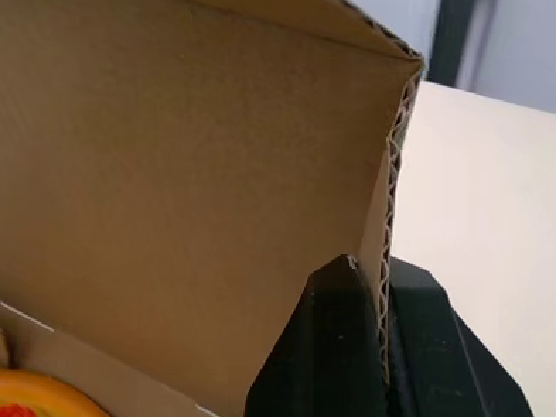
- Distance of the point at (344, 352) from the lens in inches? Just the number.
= 2.6
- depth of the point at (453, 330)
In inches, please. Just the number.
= 2.7
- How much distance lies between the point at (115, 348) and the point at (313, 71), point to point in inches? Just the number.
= 7.8
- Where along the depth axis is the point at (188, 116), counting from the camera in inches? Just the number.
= 4.6
